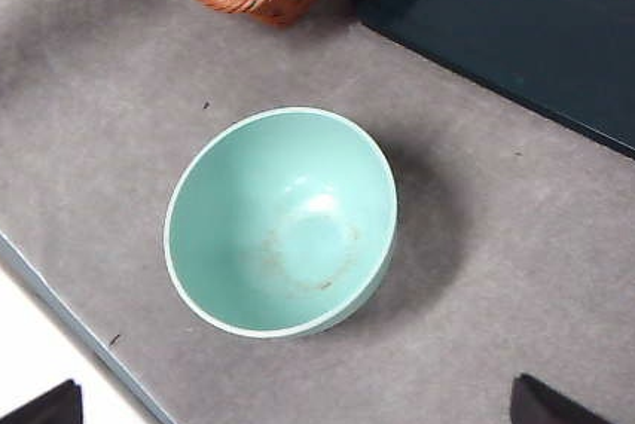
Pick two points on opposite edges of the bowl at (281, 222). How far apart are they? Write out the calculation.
Real span ≈ 11.8 cm
Edges: (164, 223), (397, 223)
Span in pixels = 397 − 164 = 233 px
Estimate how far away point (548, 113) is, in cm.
35.0
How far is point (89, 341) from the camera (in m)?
0.407
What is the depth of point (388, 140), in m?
0.384
